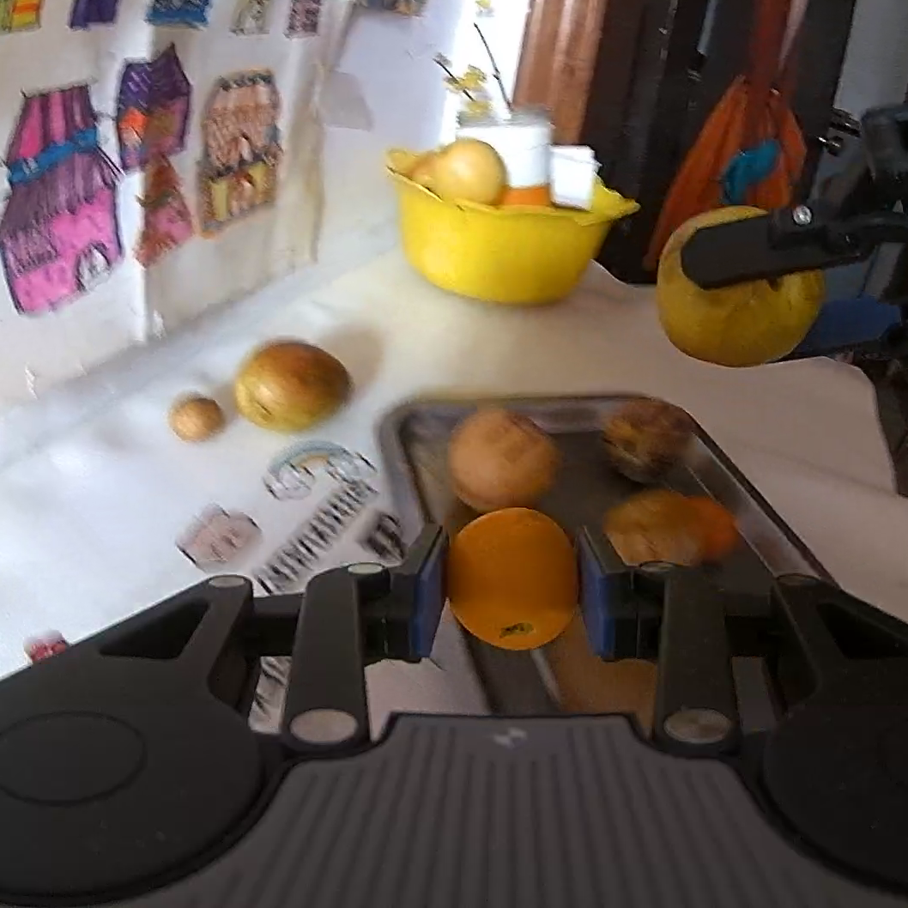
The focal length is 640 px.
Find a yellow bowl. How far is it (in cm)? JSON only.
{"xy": [502, 255], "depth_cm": 48.4}
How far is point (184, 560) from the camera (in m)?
0.248
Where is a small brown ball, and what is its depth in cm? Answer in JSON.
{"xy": [196, 417], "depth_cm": 31.0}
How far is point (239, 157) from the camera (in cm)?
36.4
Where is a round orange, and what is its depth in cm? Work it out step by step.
Location: (511, 565)
Edges: (512, 509), (512, 650)
Size in pixels = 650 - 509 = 141 px
True size ≈ 3.3 cm
Distance from the camera = focal length · true size / size in pixels = 640 · 3.3 / 141 = 15.0 cm
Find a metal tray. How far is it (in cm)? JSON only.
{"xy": [416, 433], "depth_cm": 35.7}
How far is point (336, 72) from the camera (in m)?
0.434
